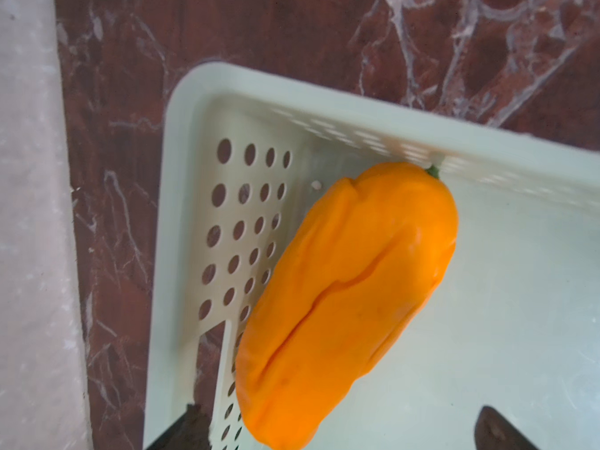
* **fingertip move to the pale green perforated basket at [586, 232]:** Right by 4.4 inches, up by 1.3 inches, forward by 2.5 inches.
